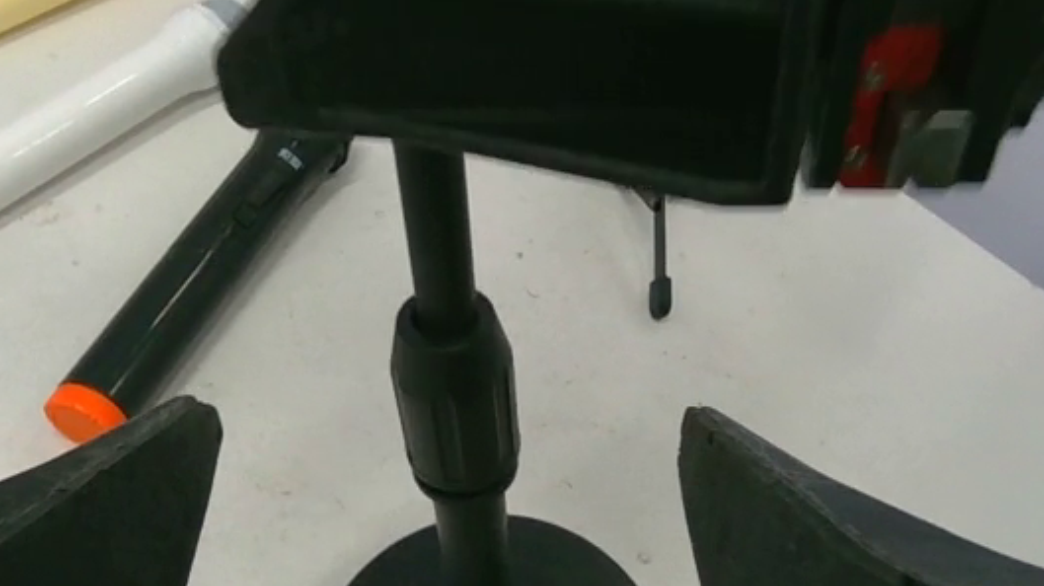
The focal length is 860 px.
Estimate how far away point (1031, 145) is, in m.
0.608
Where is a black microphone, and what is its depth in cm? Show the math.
Pixel: (194, 277)
Endpoints: (176, 240), (232, 286)
Apparent size = sqrt((232 - 176)^2 + (286 - 240)^2) = 72 px
Physical size: about 3.3 cm
Depth = focal length * physical size / apparent size = 860 * 3.3 / 72 = 39.4 cm
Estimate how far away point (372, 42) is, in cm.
11.0
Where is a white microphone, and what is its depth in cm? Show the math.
Pixel: (56, 135)
Endpoints: (49, 98), (87, 158)
Apparent size = sqrt((87 - 49)^2 + (158 - 98)^2) = 71 px
Physical size: about 3.4 cm
Depth = focal length * physical size / apparent size = 860 * 3.4 / 71 = 41.2 cm
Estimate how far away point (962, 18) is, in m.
0.082
